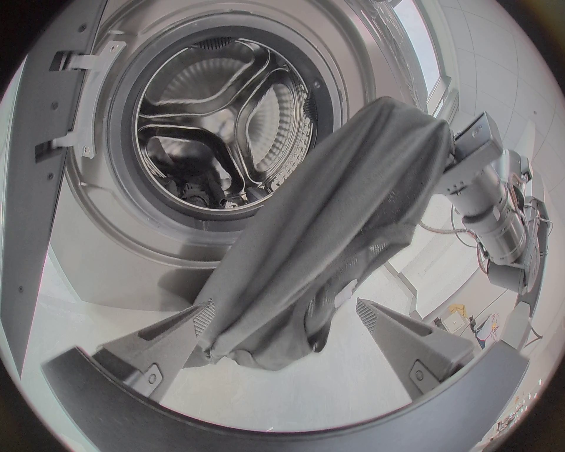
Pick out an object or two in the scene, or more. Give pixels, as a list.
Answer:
- cloth (330, 236)

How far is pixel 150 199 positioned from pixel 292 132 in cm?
47.8

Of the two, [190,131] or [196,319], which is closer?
[196,319]

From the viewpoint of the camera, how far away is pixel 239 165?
0.47m

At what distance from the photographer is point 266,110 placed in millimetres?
398

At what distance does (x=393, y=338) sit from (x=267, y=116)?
545 millimetres

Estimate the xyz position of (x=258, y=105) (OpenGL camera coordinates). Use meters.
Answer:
(-0.067, 0.341, -0.362)

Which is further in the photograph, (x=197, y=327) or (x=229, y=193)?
(x=229, y=193)

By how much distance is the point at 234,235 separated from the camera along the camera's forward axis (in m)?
0.26

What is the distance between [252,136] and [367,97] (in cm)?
35.7

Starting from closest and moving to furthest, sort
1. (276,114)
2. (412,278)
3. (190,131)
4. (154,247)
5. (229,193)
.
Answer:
1. (154,247)
2. (190,131)
3. (276,114)
4. (229,193)
5. (412,278)

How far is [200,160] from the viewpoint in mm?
414

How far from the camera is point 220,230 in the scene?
0.843 feet

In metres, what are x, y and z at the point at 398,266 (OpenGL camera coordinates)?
(1.693, -0.597, -1.863)

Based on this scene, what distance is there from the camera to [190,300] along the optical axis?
1.113ft

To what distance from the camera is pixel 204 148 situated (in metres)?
0.39

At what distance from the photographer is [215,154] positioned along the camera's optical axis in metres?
0.42

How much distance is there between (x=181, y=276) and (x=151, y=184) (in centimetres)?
18.7
